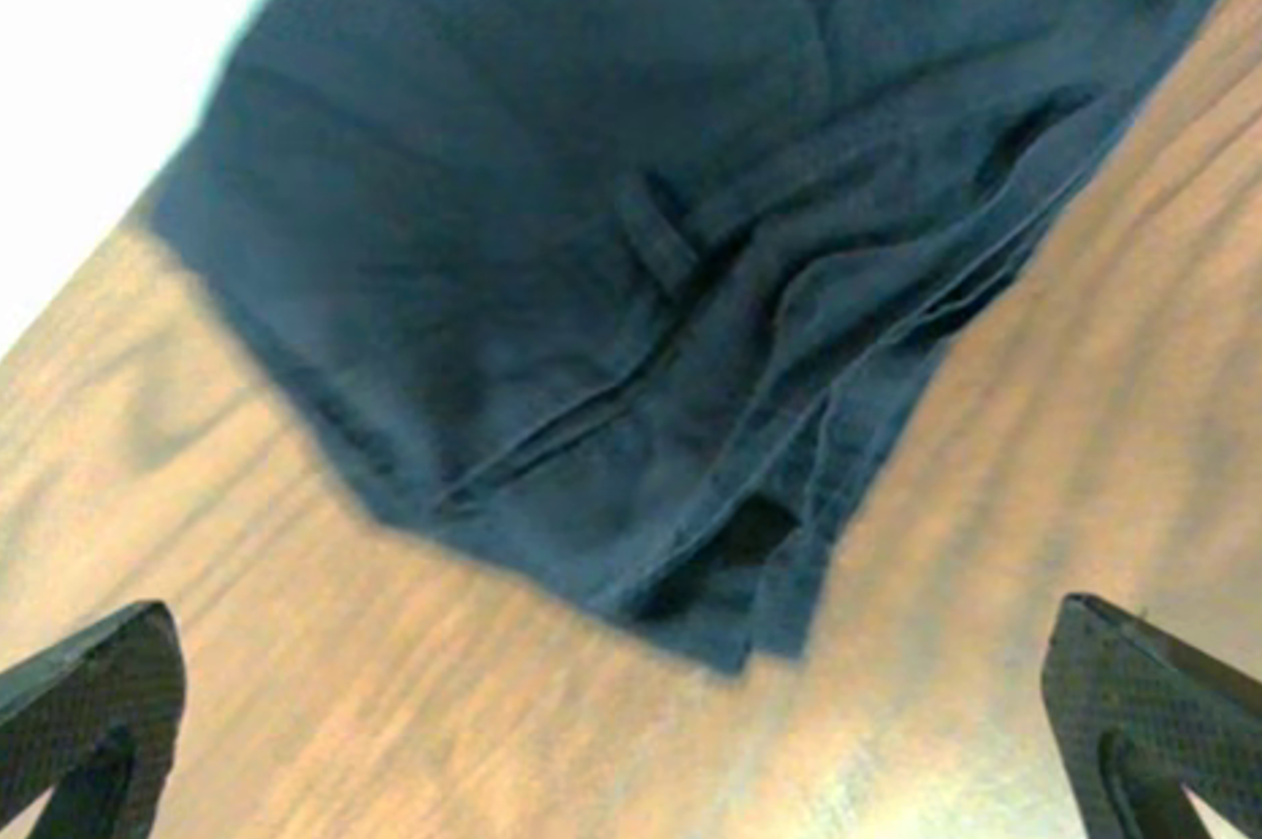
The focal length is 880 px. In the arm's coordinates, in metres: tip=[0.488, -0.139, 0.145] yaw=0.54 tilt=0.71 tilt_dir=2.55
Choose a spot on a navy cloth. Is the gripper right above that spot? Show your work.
Navy cloth: pixel (659, 125)
Where the gripper would land: (805, 592)
Gap right in the picture ≈ -0.036 m
Gap up in the picture ≈ 0.136 m
Picture right, in the arm's axes = (cos(yaw), sin(yaw)) = (cos(0.54), sin(0.54)) = (0.858, 0.514)
Picture up, in the arm's axes = (-sin(yaw), cos(yaw)) = (-0.514, 0.858)
Move = gap right * picture right + gap up * picture up = -0.036 * (0.858, 0.514) + 0.136 * (-0.514, 0.858) = (-0.101, 0.098) m
Goal = tip + move = (0.488, -0.139) + (-0.101, 0.098) = (0.387, -0.041) m
Length of the move = sqrt((-0.101)^2 + 0.098^2) = 0.141 m
Lined up (within 0.02 m)? 0.141 >= 0.02, so no
